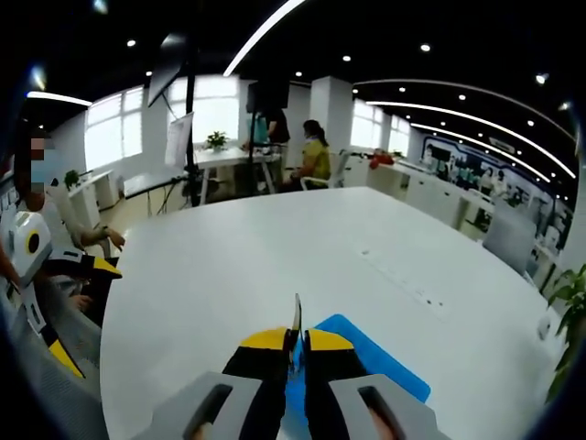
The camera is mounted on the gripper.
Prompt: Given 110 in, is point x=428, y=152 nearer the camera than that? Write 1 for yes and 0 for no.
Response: 0

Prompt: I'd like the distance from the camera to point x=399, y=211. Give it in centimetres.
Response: 75.3

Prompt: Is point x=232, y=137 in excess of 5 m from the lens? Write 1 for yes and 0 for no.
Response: 0

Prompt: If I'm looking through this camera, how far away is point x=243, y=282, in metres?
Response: 0.338

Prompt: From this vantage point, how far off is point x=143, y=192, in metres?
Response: 0.503

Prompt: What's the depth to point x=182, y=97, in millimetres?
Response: 2761

